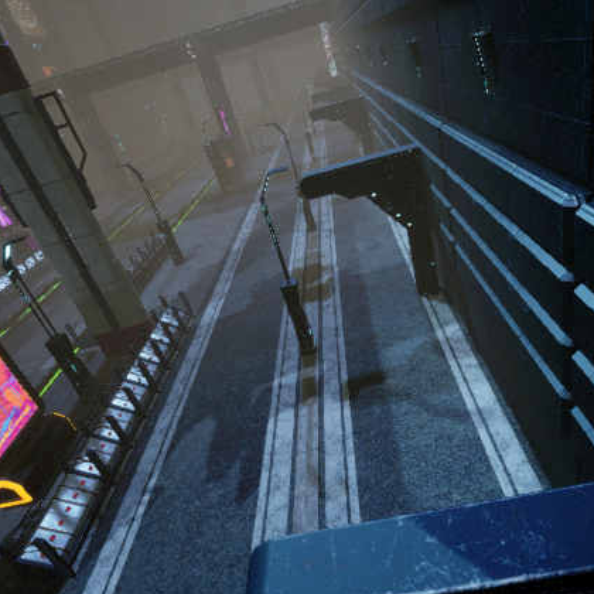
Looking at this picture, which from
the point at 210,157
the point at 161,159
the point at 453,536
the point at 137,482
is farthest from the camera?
the point at 161,159

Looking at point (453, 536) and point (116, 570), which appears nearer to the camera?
point (453, 536)

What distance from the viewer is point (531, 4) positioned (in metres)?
5.08

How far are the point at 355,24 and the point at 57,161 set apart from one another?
1732 centimetres

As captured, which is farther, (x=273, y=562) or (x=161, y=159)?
(x=161, y=159)

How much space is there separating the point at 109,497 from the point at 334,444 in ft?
18.7

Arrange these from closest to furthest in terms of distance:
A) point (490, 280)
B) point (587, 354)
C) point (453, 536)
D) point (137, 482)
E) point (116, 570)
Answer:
point (453, 536) → point (587, 354) → point (490, 280) → point (116, 570) → point (137, 482)

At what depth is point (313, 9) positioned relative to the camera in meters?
41.8

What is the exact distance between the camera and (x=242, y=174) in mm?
43245

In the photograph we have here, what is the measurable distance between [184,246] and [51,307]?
8.93m

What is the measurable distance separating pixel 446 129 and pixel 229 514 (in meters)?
9.48

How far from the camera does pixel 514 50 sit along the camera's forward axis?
5779 mm

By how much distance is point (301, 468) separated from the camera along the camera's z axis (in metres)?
10.2

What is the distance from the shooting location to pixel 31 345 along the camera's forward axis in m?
24.2

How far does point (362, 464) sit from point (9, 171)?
534 inches

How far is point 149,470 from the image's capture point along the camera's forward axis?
463 inches

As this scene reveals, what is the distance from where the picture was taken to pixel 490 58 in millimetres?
6589

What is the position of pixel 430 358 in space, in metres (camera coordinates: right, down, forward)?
(3.75, 1.74, 12.35)

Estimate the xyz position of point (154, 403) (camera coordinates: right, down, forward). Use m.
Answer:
(-4.41, 3.37, 14.33)

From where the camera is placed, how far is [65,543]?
9.98 meters

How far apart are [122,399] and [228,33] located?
130ft

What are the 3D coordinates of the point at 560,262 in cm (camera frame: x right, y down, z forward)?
(329, -42, 545)
